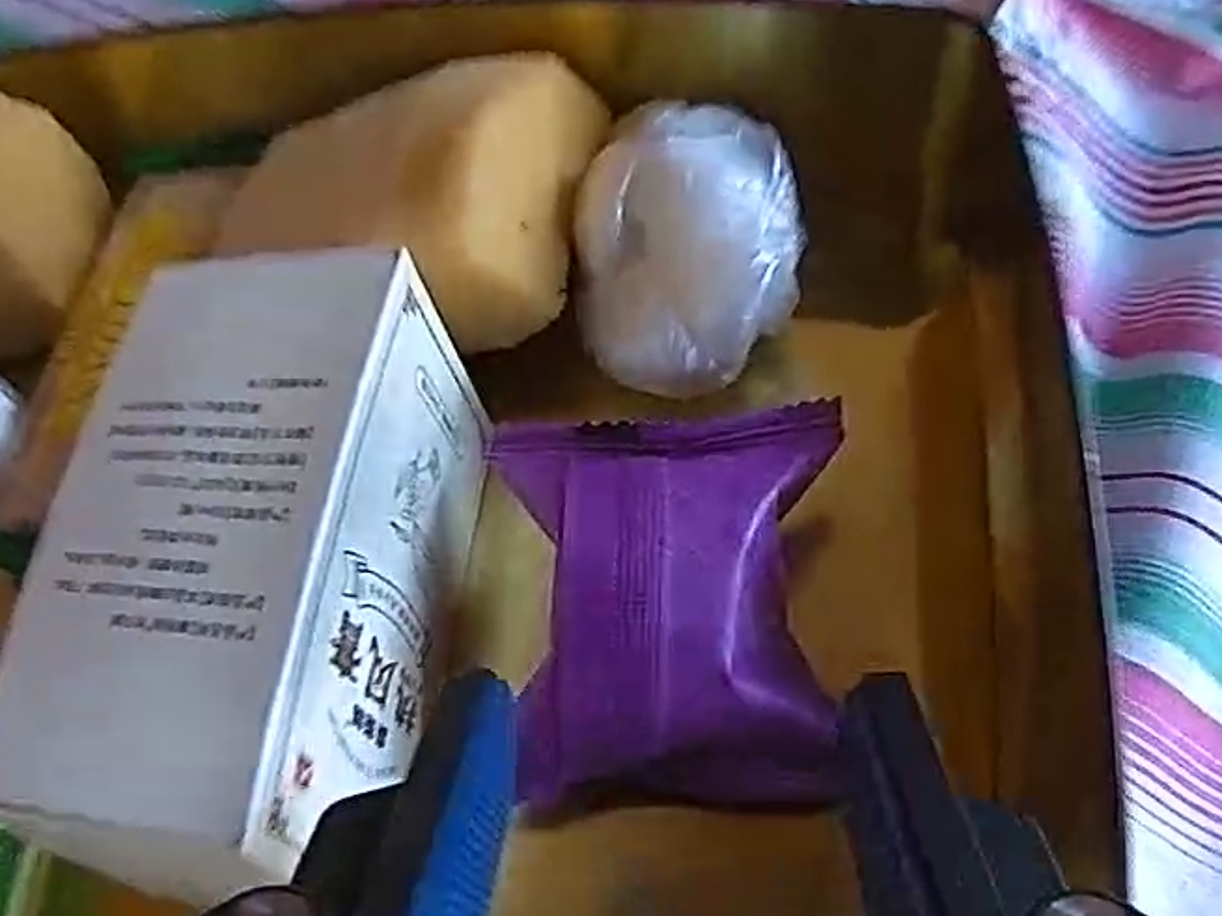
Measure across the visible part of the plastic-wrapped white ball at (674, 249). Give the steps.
Physical span ≈ 4.2 cm
Endpoints: (575, 249), (803, 249)
Span in the image = 803 - 575 = 228 px
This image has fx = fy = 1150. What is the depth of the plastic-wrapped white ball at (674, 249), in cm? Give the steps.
Distance = focal length * physical span / span in the image = 1150 * 4.2 / 228 = 21.2 cm
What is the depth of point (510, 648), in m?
0.199
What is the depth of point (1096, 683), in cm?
13.9
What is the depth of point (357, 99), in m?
0.227
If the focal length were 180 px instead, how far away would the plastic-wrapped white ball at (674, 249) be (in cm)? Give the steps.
Distance = focal length * physical span / span in the image = 180 * 4.2 / 228 = 3.3 cm
